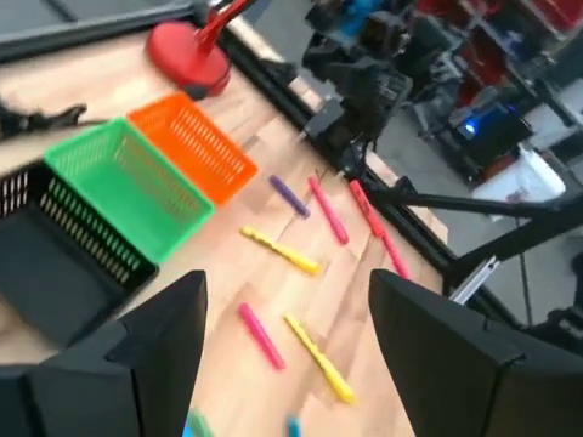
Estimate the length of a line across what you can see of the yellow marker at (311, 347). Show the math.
True size ≈ 13.6 cm
Endpoints: (286, 314), (352, 402)
Size in the image = √((352 − 286)² + (402 − 314)²) = 110 px
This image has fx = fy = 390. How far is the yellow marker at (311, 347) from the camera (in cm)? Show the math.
Distance from the camera = focal length × true size ÷ size in the image = 390 × 13.6 ÷ 110 = 48.2 cm
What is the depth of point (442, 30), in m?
0.545
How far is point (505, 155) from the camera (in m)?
3.663
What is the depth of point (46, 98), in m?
0.468
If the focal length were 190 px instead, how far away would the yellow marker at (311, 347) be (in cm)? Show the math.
Distance from the camera = focal length × true size ÷ size in the image = 190 × 13.6 ÷ 110 = 23.5 cm
